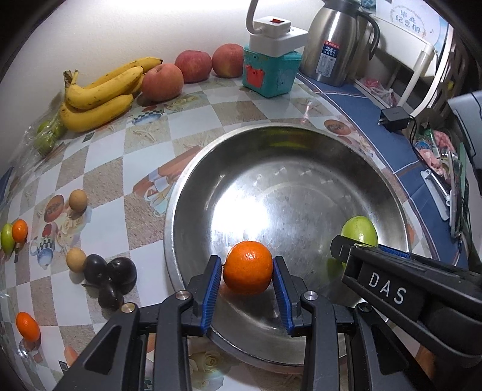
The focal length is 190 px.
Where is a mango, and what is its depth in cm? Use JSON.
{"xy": [360, 230], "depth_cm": 13.1}
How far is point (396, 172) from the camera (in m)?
0.222
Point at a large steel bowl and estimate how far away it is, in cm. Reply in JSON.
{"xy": [304, 135], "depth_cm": 18.9}
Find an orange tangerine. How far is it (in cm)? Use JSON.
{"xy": [248, 268], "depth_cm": 10.6}
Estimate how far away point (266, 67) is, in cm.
21.6
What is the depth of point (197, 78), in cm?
27.7
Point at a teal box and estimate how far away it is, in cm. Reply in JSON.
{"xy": [271, 74], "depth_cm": 22.4}
